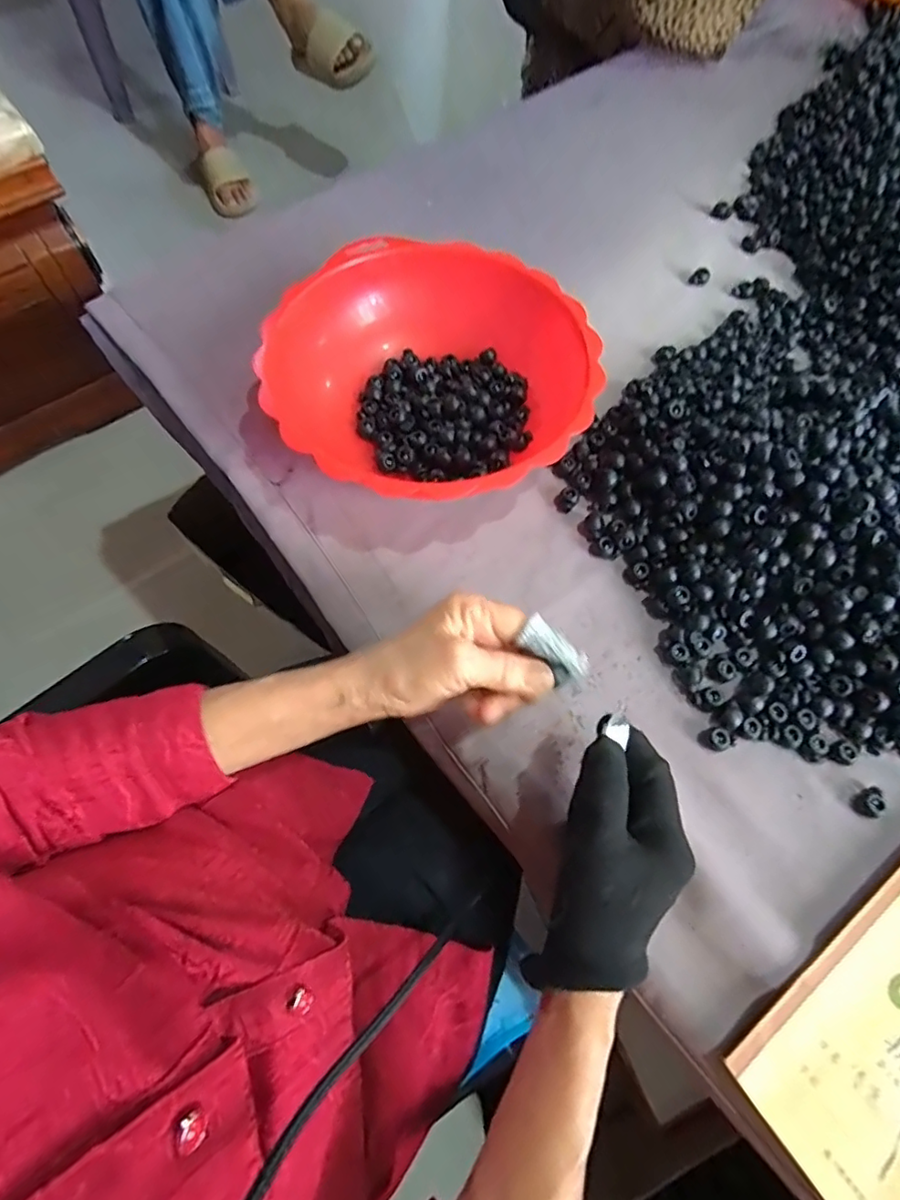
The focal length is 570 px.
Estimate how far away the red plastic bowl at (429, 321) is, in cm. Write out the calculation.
Opposite edges: (253, 369), (604, 369)
Real span ≈ 27.0 cm
Apparent span = 604 − 253 = 351 px
Distance from the camera = focal length × real span / apparent span = 570 × 27.0 / 351 = 43.8 cm
